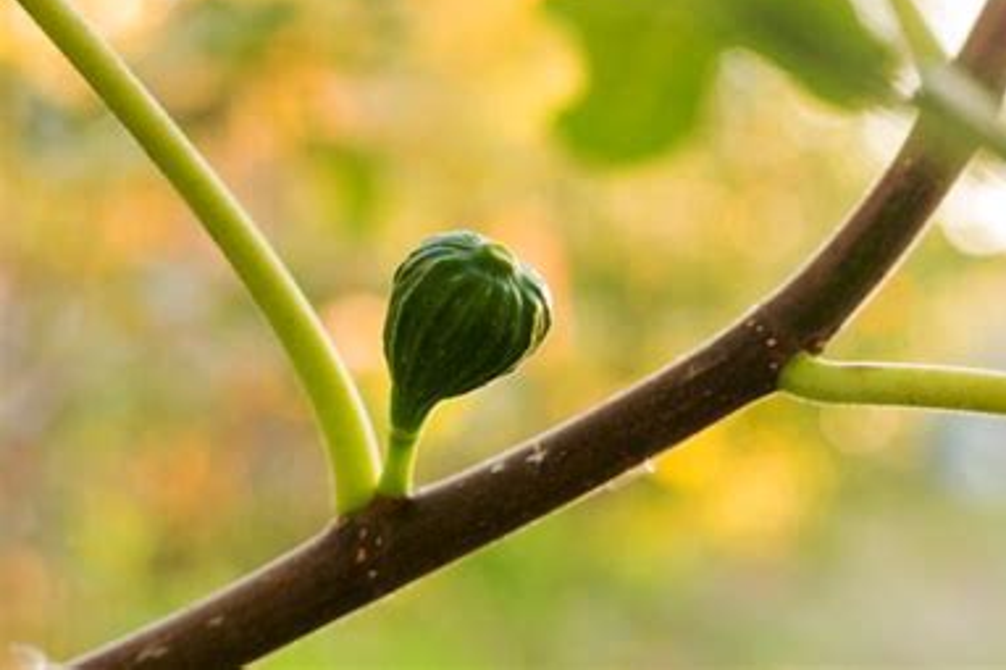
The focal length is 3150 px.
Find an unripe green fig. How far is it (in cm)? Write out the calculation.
Position in the image: (455, 329)
Edges: (382, 492), (500, 245)
Size in pixels = sqrt((500 - 382)**2 + (492 - 245)**2) = 274 px
True size ~ 3.5 cm
Depth = focal length * true size / size in pixels = 3150 * 3.5 / 274 = 40.2 cm
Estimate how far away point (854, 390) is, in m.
0.375
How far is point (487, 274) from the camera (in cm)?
40.7
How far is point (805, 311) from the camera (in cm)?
38.4
